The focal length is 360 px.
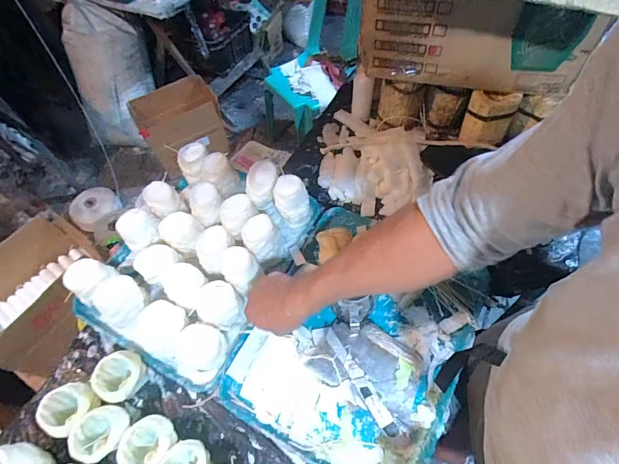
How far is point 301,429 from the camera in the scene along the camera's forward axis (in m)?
0.574

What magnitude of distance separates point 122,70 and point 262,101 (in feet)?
2.303

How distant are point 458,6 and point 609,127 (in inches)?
18.69

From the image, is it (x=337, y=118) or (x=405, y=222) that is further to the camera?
(x=337, y=118)

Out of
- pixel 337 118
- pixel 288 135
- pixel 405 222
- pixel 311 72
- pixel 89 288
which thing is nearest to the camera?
pixel 405 222

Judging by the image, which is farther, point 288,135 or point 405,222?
point 288,135

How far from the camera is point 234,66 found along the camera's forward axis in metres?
1.921

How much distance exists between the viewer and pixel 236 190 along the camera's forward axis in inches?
32.09

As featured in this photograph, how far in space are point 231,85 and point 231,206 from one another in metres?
1.468

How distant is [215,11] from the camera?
5.940ft

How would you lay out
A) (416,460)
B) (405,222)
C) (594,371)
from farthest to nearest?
(416,460)
(405,222)
(594,371)

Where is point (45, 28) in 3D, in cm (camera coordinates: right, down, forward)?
(-112.9, -87.1, 155.2)

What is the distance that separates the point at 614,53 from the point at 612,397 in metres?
0.208

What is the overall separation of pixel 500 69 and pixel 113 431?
89.6 centimetres

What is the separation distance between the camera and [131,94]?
1.709 m

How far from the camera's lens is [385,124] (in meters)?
0.818

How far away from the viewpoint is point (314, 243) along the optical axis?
2.447ft

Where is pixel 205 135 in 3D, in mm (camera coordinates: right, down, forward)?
(-501, -466, 1753)

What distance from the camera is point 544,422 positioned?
268 mm

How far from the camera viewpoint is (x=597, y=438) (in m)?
0.227

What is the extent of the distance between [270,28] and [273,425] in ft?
7.309

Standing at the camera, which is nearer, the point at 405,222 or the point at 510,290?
the point at 405,222

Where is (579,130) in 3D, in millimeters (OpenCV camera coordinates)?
(181, -68, 243)
